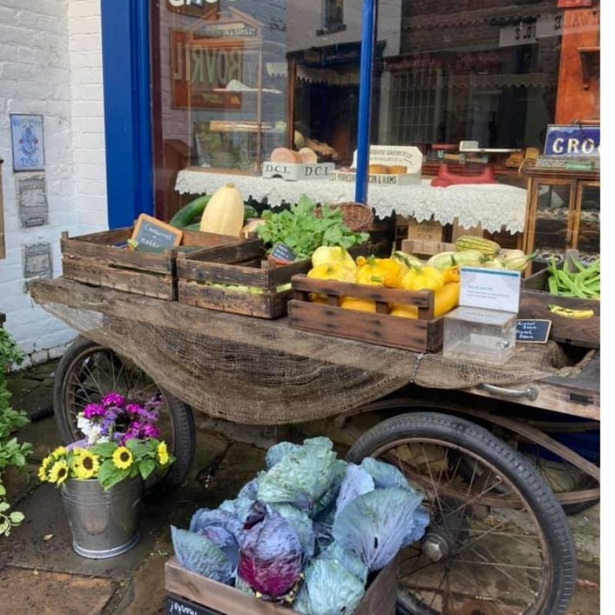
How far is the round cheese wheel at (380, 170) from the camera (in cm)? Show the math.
Edge pixels: (368, 169), (389, 169)
Physical size ≈ 12.4 cm
Size in the image = 389 - 368 = 21 px
Focal length ≈ 710 px
Depth = focal length * physical size / size in the image = 710 * 12.4 / 21 = 419.2 cm
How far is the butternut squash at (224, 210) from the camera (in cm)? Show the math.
Edge pixels: (229, 183), (229, 236)
Physical size ≈ 28.1 cm
Size in the image = 236 - 183 = 53 px
Depth = focal length * physical size / size in the image = 710 * 28.1 / 53 = 376.4 cm
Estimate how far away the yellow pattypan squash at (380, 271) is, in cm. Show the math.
Edge pixels: (358, 265), (405, 272)
Physical size ≈ 18.3 cm
Size in the image = sqrt((405 - 358)^2 + (272 - 265)^2) = 48 px
Depth = focal length * physical size / size in the image = 710 * 18.3 / 48 = 270.7 cm
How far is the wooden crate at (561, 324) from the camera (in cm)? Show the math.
Edge pixels: (521, 287), (599, 335)
Physical size ≈ 34.4 cm
Size in the image = sqrt((599 - 521)^2 + (335 - 287)^2) = 92 px
Depth = focal length * physical size / size in the image = 710 * 34.4 / 92 = 265.5 cm
